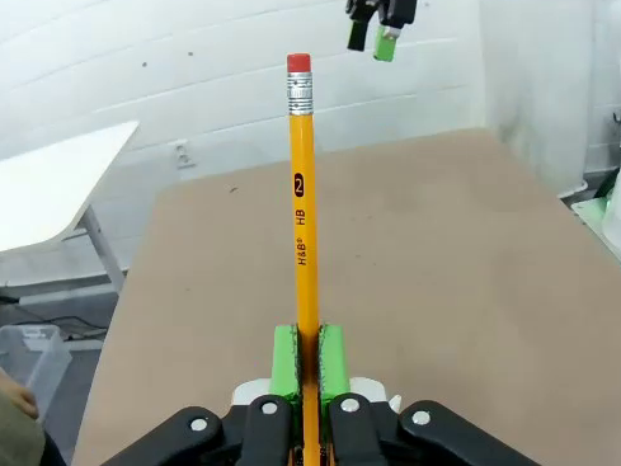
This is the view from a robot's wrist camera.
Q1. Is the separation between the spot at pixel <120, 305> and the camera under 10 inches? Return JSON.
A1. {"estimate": false}

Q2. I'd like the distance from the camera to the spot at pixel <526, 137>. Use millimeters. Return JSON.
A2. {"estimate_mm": 1702}

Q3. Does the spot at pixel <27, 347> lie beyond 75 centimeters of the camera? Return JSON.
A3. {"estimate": true}

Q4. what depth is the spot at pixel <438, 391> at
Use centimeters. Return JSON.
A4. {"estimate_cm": 36.8}

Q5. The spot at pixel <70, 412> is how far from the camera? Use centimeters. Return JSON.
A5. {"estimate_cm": 148.1}

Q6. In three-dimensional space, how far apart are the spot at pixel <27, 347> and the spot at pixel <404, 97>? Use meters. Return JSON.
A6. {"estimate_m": 1.858}

